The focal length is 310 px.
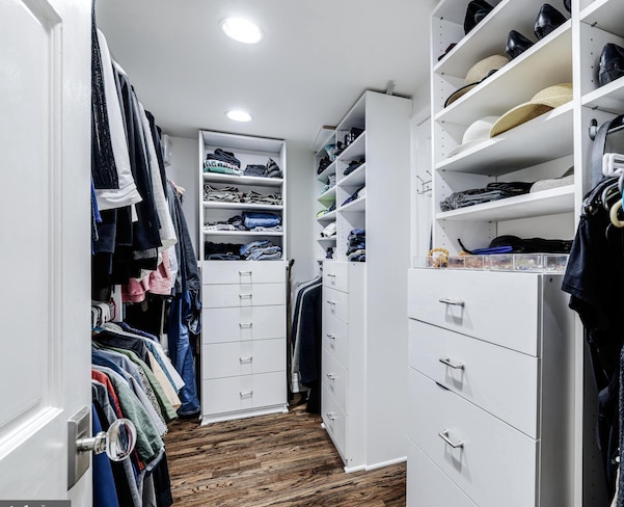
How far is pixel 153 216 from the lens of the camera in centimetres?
102

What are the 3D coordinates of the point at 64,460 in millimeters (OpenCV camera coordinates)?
(-382, 321, 471)

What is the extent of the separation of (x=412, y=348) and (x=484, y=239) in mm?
603

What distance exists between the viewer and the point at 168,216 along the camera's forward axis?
1.17 metres

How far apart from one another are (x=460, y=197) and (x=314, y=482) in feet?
5.52

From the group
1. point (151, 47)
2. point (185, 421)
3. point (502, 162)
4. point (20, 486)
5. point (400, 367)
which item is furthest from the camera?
point (185, 421)

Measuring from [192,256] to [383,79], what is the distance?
173cm

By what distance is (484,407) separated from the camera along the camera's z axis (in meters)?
0.83

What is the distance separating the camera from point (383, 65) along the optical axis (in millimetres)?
1641

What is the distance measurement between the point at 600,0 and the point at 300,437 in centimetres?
248

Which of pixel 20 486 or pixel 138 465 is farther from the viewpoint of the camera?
pixel 138 465

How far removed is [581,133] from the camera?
74 cm

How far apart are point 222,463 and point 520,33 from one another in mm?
2551

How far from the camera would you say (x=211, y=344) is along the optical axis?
7.77 ft

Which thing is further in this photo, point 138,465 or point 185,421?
point 185,421

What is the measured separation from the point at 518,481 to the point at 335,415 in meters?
1.39

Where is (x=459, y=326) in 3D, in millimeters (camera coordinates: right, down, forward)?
(454, 226, 928)

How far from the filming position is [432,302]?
1.05 m

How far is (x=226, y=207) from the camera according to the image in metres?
2.66

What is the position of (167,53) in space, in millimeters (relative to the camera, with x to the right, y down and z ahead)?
(-724, -1004, 1563)

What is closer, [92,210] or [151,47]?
[92,210]

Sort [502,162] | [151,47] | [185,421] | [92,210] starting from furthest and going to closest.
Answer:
[185,421]
[151,47]
[502,162]
[92,210]

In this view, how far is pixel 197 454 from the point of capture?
1966 mm
